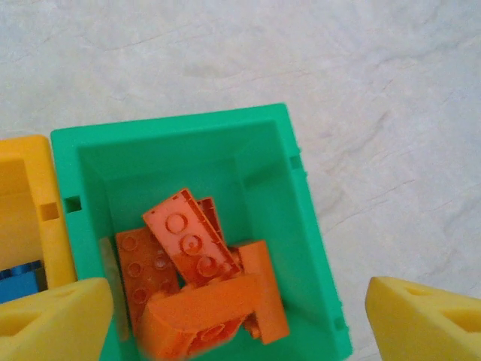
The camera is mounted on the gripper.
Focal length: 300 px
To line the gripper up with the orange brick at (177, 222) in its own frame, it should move 3.5cm to the left and 2.7cm down.
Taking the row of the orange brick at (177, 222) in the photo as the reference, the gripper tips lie below it.
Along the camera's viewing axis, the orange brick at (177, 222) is 17.6cm out.
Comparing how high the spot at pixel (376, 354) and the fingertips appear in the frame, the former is lower.
